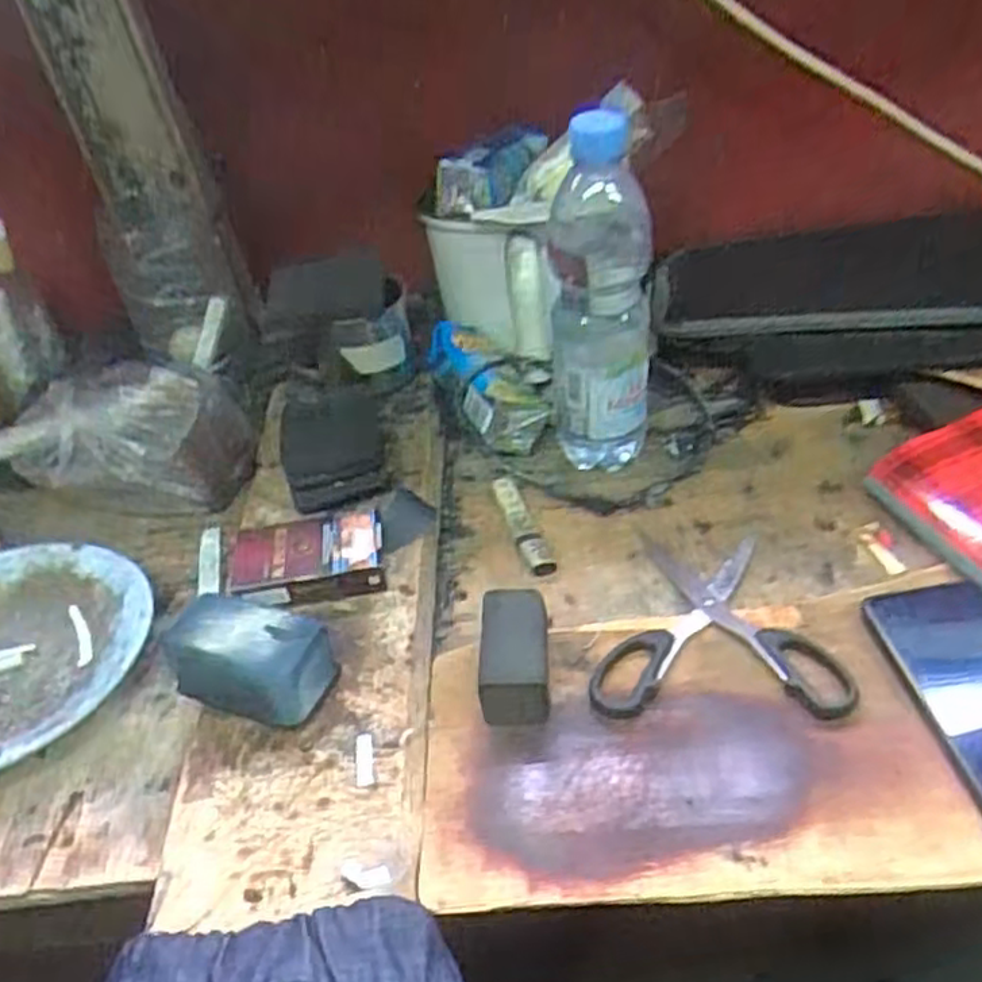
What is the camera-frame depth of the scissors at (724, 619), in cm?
55.5
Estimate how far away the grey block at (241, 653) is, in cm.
50.6
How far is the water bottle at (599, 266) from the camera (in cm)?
62.1
